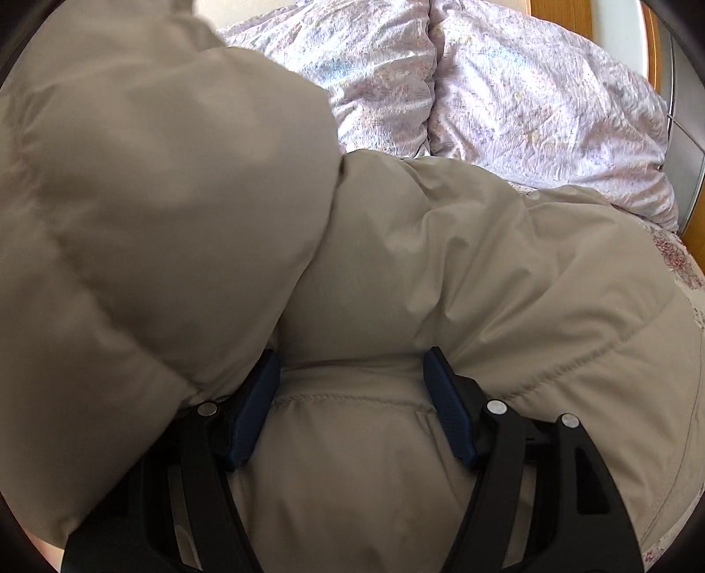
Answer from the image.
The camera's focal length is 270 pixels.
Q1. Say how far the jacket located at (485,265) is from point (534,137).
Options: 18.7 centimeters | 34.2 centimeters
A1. 34.2 centimeters

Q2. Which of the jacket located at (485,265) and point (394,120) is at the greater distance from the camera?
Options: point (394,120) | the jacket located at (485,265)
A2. point (394,120)

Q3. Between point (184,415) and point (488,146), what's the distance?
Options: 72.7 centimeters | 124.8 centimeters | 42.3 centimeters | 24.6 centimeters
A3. 42.3 centimeters

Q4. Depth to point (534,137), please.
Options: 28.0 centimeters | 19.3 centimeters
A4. 28.0 centimeters

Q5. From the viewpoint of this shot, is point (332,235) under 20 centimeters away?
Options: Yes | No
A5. Yes

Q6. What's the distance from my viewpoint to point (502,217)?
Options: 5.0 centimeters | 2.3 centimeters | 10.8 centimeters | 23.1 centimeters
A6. 10.8 centimeters

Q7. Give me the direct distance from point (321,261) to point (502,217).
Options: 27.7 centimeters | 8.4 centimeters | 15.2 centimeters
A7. 8.4 centimeters

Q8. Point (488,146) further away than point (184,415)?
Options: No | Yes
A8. Yes

